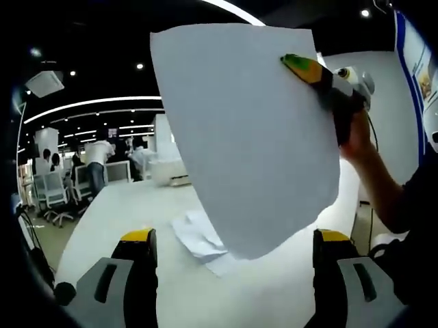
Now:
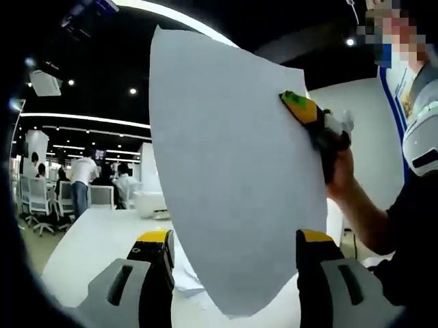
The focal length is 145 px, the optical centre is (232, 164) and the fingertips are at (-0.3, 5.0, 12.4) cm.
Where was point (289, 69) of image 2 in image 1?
[294, 30]
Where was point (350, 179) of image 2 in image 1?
[365, 144]
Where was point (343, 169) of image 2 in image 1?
[358, 133]
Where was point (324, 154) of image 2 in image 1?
[335, 114]
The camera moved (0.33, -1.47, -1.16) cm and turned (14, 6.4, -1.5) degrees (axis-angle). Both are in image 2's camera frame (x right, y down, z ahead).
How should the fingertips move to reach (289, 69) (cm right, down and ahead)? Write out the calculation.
Match in image 1: (294, 30)
Lens distortion: too large to triangulate
Depth ~ 16.0 cm
Right of the camera ~ 8.0 cm
Down from the camera ~ -13.4 cm
From the fingertips = (right, down, depth) - fingertips = (8.0, -13.4, 16.0) - (-0.3, 5.0, 12.4) = (8.3, -18.4, 3.6) cm
Between the fingers? no
